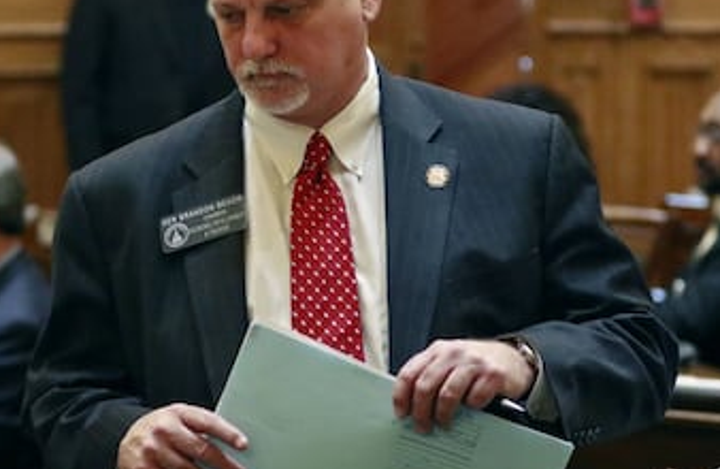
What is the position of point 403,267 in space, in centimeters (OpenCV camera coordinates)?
(5, 4, 544)

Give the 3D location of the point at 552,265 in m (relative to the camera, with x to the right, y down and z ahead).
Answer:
(0.22, 0.03, 5.53)

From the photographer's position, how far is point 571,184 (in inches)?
220

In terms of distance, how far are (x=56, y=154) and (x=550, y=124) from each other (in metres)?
11.5

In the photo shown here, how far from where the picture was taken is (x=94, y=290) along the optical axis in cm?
564

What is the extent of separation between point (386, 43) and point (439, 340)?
12.5 m

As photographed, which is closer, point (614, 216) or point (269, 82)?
point (269, 82)

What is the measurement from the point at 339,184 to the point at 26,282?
16.5 ft

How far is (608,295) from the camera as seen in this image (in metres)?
5.48

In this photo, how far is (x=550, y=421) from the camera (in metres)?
5.24

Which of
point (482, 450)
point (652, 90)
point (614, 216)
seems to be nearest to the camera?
point (482, 450)

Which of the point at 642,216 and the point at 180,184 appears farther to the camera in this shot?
the point at 642,216

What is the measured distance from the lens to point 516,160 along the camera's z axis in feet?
18.3

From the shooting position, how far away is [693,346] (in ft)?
39.6

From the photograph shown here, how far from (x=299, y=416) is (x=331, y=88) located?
412 mm

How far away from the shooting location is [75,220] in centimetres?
568

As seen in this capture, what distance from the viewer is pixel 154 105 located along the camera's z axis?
16353mm

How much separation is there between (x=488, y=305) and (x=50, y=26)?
11636 millimetres

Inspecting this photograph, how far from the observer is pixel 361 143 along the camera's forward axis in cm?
560

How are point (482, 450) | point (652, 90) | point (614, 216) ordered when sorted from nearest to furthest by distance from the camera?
1. point (482, 450)
2. point (614, 216)
3. point (652, 90)

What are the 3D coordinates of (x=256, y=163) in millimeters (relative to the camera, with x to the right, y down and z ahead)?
(-119, -82, 5626)

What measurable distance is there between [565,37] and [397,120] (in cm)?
1186

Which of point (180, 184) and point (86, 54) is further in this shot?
point (86, 54)
